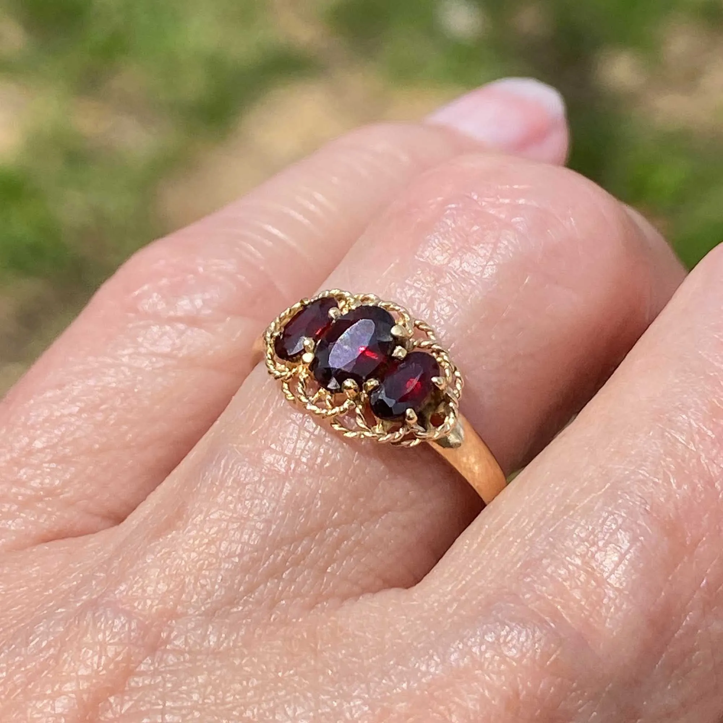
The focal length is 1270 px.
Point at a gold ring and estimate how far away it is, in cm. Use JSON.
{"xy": [378, 378], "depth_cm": 8.3}
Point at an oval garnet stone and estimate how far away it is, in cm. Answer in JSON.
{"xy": [354, 347], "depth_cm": 8.3}
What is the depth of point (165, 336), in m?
0.095
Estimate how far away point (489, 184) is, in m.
0.092
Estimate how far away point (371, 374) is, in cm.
8.3
